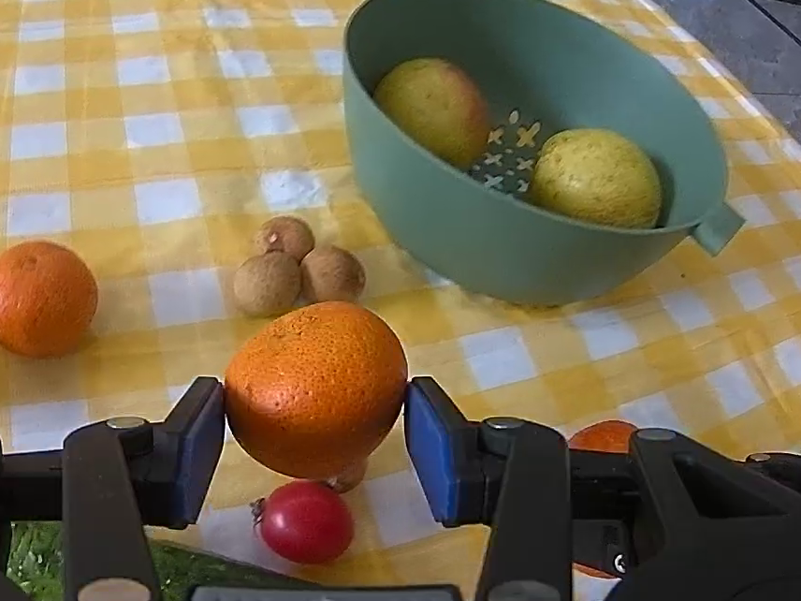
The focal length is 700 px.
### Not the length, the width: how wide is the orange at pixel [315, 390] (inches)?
1.6 inches.

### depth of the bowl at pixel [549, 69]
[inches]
15.6 inches.

